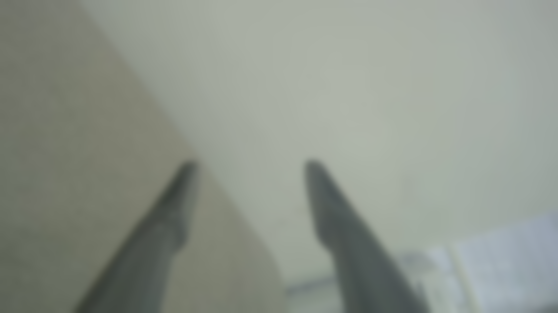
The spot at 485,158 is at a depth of 93.9 cm.
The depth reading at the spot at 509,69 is 73.0 cm.
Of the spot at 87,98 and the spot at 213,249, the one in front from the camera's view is the spot at 87,98.
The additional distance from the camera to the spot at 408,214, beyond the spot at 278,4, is 53.4 cm.
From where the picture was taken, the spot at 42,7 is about 23.4 cm away.
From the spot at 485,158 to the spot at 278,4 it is 87.7 cm.
